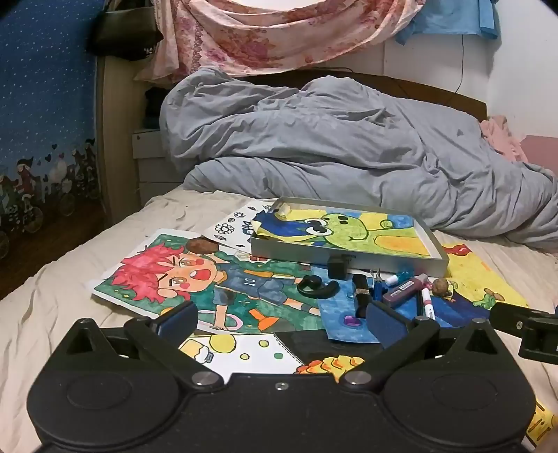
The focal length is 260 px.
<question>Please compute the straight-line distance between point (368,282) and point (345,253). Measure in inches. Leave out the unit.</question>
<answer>2.3</answer>
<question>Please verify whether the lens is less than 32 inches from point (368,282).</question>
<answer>yes</answer>
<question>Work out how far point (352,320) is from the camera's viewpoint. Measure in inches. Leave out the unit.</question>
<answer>12.1</answer>
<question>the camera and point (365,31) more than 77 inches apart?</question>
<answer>no</answer>
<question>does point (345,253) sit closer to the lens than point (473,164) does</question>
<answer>yes</answer>
